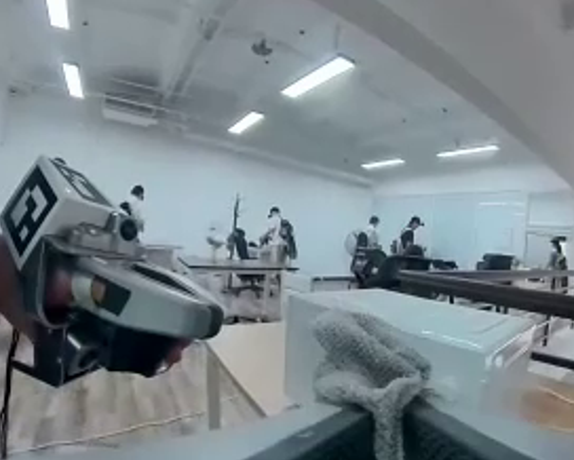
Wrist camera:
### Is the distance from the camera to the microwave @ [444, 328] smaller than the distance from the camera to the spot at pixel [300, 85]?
Yes.

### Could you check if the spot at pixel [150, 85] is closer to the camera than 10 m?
Yes.

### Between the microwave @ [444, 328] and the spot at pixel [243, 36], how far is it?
About 4.52 m.

